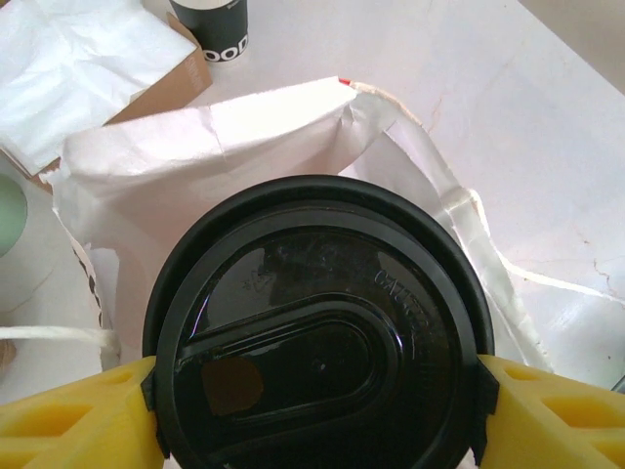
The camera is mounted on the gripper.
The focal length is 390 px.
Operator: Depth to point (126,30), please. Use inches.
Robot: 15.7 inches
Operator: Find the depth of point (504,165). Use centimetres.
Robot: 42.5 centimetres
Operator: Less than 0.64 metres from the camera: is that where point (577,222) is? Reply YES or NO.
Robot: YES
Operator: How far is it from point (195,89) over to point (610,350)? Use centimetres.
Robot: 50.6 centimetres
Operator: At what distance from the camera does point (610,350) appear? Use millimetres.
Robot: 374 millimetres
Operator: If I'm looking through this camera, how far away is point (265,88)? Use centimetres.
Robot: 43.8 centimetres
